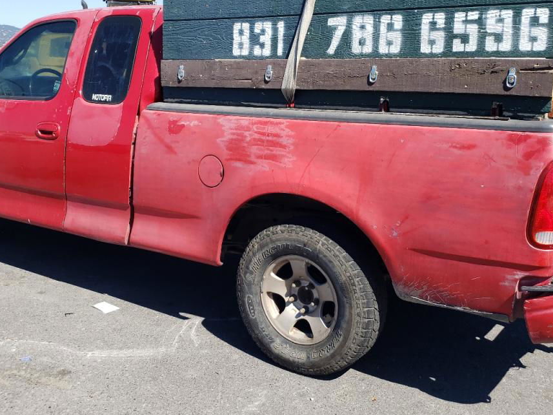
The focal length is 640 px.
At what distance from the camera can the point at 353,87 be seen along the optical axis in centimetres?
333

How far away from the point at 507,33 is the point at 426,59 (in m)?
0.39

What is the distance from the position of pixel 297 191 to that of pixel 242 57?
0.91 metres

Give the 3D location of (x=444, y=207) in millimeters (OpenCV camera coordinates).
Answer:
(778, -1, 3002)

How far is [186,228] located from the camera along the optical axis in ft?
12.9

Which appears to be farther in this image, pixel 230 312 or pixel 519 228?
pixel 230 312

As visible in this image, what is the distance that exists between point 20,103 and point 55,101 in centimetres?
39

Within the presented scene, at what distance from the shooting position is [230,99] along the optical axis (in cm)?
380

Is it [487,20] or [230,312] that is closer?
[487,20]

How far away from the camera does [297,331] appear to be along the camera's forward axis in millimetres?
3642

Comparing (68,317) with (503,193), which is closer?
(503,193)

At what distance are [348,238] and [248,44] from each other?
49.9 inches

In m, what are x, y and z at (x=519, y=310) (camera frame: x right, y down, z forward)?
(1.11, 0.47, 3.00)

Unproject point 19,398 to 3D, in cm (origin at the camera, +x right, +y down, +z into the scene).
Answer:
(-129, 96, 326)

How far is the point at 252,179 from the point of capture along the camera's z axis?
354cm

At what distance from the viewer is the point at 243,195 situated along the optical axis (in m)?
3.60

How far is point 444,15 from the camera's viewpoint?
3111 millimetres

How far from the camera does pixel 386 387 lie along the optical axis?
3.53 metres

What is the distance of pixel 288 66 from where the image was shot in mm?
3527

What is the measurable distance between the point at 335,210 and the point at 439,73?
849 mm

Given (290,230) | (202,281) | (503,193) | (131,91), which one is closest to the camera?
(503,193)

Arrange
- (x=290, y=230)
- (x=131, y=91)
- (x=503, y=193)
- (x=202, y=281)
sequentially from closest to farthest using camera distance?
(x=503, y=193), (x=290, y=230), (x=131, y=91), (x=202, y=281)

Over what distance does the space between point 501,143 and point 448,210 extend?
15.1 inches
